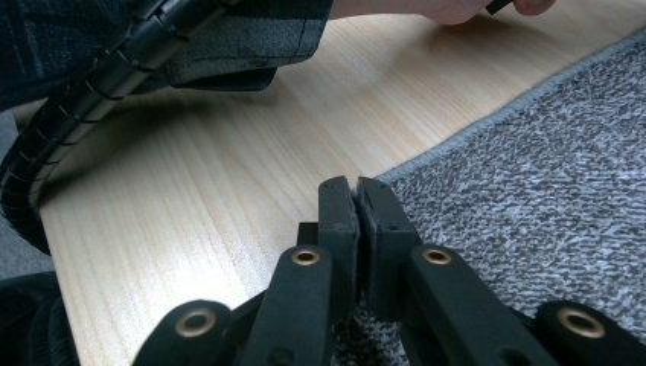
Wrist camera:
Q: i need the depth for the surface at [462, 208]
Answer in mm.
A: 118mm
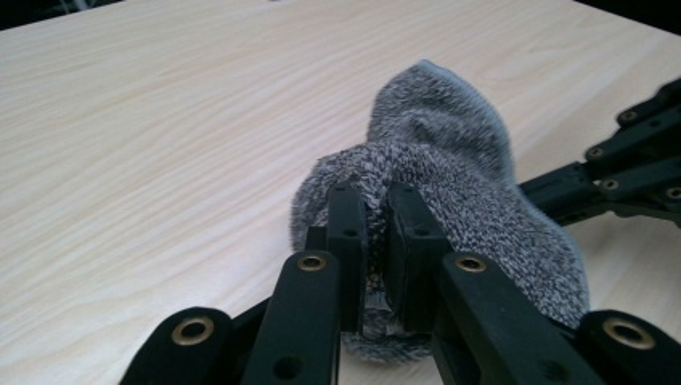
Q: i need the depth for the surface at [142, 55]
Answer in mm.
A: 309mm
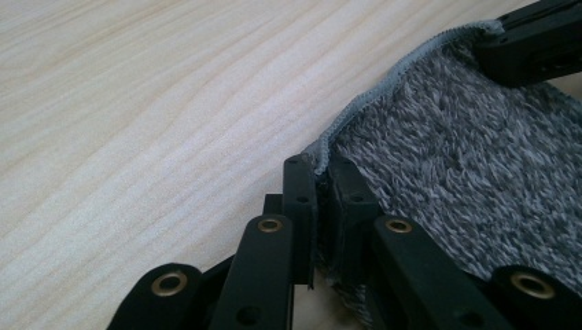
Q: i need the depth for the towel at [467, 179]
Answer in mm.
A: 99mm
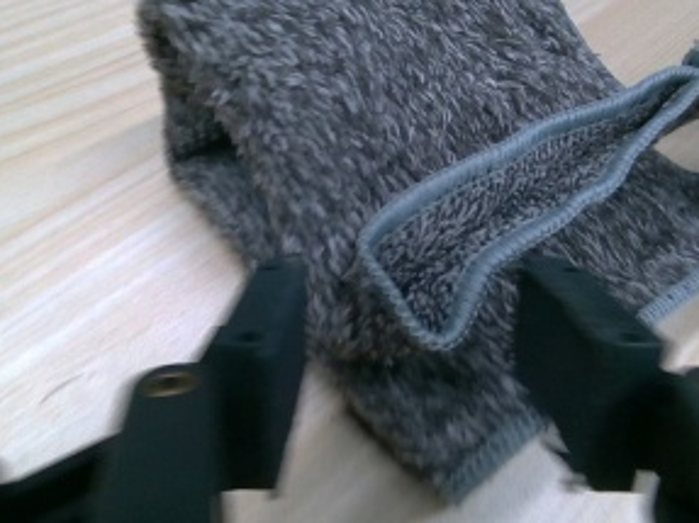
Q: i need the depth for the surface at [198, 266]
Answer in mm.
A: 144mm
